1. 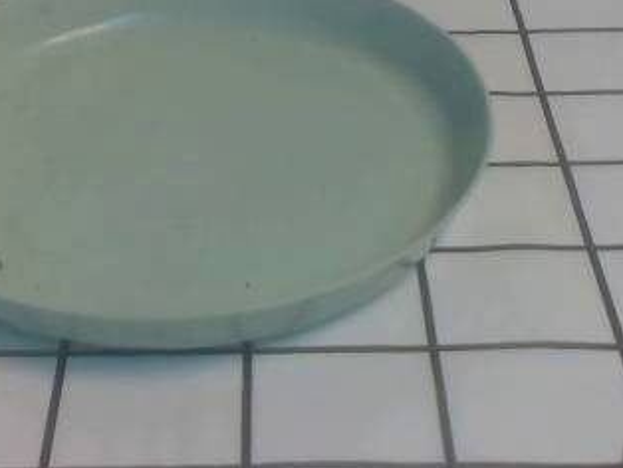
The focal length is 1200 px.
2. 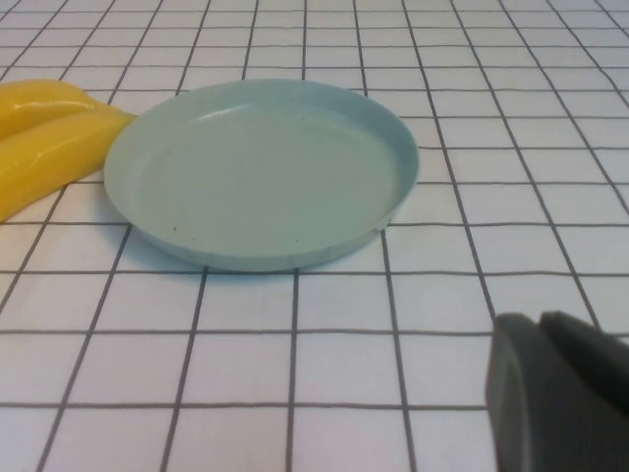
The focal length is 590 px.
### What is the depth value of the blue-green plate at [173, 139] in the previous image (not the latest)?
39.7 centimetres

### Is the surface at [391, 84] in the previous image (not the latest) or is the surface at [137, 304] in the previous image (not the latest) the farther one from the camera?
the surface at [391, 84] in the previous image (not the latest)

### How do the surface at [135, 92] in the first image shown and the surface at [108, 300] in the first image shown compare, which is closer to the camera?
the surface at [108, 300] in the first image shown

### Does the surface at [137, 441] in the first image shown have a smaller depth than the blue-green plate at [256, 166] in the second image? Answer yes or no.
yes

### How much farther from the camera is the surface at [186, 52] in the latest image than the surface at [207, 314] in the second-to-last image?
22.3 centimetres

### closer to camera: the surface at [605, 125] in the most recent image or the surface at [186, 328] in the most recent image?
the surface at [186, 328] in the most recent image

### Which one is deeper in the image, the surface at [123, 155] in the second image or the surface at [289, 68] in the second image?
the surface at [289, 68] in the second image

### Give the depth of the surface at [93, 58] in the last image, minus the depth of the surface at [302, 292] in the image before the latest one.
20.7 centimetres

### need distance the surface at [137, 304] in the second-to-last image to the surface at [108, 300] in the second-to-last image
0.9 centimetres

